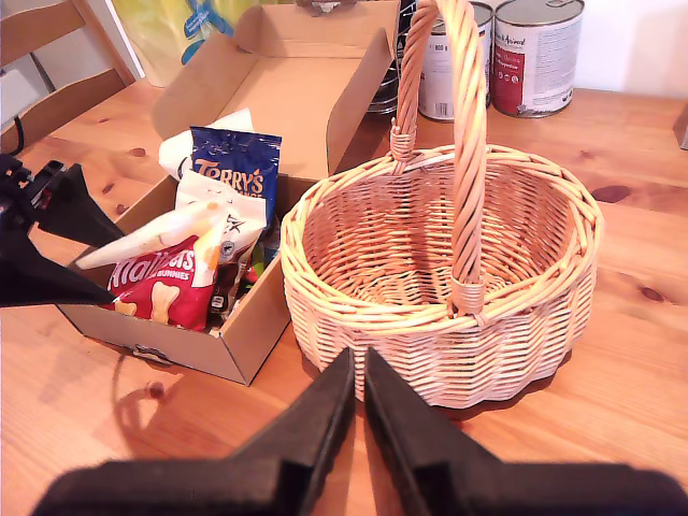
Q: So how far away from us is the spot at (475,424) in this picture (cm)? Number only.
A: 34.3
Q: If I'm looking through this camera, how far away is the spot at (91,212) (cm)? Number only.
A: 40.0
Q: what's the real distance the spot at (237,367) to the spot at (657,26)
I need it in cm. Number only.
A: 59.6
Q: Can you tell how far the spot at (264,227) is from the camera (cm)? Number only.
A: 44.8
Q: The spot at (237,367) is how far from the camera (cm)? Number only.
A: 37.5
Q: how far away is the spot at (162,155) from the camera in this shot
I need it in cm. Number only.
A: 50.6
